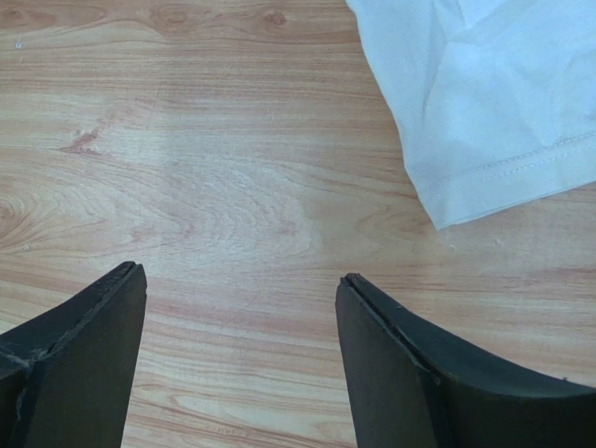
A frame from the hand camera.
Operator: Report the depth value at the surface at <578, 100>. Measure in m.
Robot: 0.200
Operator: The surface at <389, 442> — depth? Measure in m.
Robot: 0.096
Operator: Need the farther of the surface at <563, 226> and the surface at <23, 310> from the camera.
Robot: surface at <23, 310>
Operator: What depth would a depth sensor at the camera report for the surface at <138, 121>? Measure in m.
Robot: 0.238
